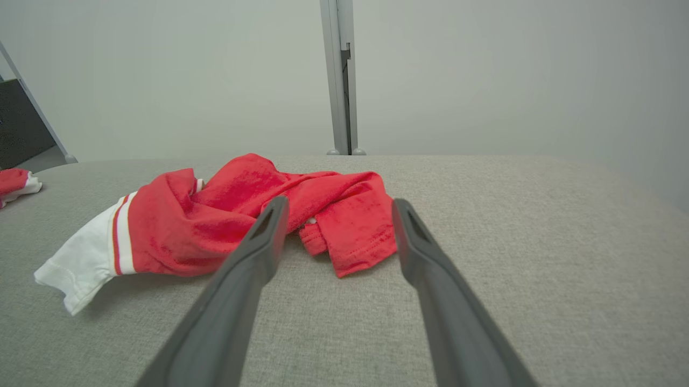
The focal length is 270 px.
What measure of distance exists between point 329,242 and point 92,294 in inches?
7.06

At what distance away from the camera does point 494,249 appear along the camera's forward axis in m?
0.227

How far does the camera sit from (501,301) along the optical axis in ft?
0.611

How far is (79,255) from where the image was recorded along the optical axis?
0.191 m

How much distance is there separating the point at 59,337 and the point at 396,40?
0.667 m

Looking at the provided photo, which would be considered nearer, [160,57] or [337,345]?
[337,345]

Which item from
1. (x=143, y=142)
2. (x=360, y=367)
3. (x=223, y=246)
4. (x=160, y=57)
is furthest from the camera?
(x=143, y=142)

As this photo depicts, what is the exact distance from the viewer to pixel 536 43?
51.8 centimetres

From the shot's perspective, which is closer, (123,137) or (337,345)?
(337,345)

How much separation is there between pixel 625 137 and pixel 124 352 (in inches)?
36.60

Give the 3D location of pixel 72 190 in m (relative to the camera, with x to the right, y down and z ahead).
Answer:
(-0.416, 0.000, 0.385)

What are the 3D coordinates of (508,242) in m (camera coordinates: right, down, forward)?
(0.148, 0.047, 0.233)

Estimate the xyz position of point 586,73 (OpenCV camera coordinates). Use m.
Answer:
(0.509, -0.245, 0.528)

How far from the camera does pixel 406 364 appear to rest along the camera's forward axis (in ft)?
0.517

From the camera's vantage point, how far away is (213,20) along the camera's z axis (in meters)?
0.597

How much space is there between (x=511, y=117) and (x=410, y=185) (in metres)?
0.450

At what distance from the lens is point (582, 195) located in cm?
28.9

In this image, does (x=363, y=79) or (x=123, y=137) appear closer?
(x=363, y=79)

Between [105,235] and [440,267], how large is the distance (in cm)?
24.0

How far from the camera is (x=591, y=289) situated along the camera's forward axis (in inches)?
7.38

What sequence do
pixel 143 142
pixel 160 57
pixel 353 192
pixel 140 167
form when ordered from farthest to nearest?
pixel 143 142
pixel 160 57
pixel 140 167
pixel 353 192

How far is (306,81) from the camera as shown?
64.3 centimetres

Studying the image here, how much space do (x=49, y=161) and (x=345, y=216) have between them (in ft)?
6.986
